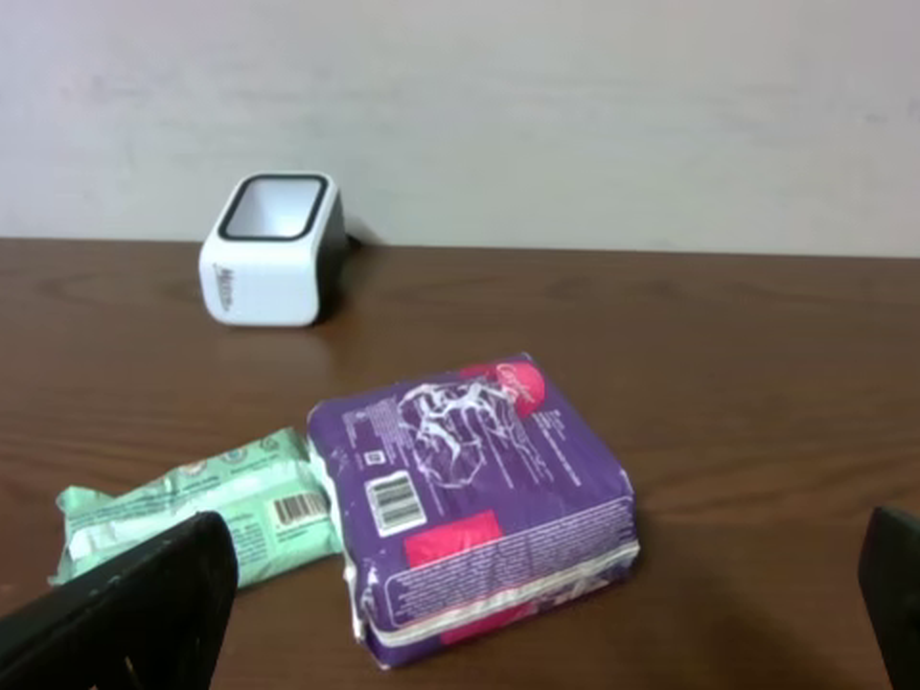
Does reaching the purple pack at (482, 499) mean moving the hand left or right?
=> left
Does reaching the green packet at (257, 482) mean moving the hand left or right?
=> left
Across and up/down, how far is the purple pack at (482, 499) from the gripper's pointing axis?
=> left 23 millimetres, then down 84 millimetres
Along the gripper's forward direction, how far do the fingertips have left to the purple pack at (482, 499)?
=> 122 millimetres
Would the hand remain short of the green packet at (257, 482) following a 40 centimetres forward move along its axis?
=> no
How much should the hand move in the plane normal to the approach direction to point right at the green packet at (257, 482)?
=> left 130 millimetres, then down 106 millimetres
